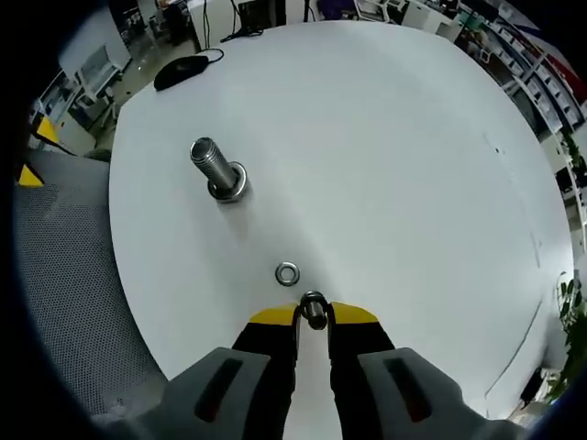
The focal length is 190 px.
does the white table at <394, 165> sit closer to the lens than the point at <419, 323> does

No

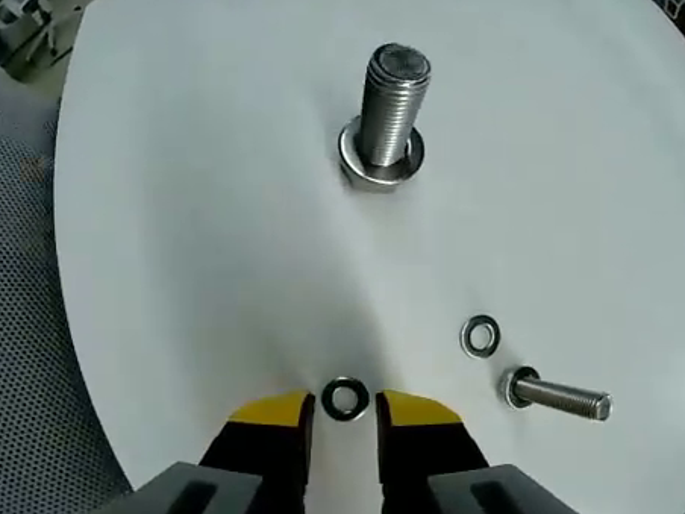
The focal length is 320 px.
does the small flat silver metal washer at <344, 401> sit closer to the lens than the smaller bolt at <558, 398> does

No

